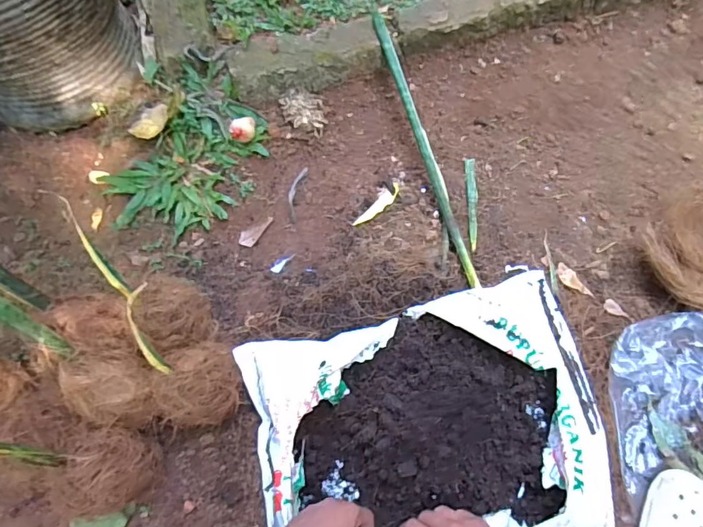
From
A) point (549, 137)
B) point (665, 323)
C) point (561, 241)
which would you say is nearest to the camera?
point (665, 323)

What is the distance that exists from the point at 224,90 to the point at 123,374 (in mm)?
477

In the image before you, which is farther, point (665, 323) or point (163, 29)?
point (163, 29)

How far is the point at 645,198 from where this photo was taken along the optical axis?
0.711 m

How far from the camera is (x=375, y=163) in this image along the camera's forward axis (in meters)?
0.797

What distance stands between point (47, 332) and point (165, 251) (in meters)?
0.213

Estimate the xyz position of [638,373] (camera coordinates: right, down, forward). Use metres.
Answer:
(0.384, 0.147, 0.587)

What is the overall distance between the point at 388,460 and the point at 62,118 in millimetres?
738

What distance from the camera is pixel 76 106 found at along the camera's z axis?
2.693 ft

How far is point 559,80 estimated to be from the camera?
810 mm

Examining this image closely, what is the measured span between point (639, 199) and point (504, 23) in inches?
15.15

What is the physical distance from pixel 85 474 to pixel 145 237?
361 mm

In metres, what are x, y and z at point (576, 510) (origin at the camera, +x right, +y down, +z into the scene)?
(0.261, 0.286, 0.511)

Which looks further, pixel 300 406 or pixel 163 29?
pixel 163 29

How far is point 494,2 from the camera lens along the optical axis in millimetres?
803

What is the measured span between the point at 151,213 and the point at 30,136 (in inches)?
10.44

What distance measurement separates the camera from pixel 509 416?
23.37 inches

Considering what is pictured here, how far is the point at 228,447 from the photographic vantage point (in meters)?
0.637

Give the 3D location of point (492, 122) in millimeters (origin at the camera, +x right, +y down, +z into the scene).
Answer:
(244, -240, 798)

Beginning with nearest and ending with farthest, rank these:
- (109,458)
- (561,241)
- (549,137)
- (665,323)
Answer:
(109,458)
(665,323)
(561,241)
(549,137)

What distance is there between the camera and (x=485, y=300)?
2.076 feet

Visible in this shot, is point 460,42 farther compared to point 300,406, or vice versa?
point 460,42

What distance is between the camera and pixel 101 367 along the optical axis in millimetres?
600
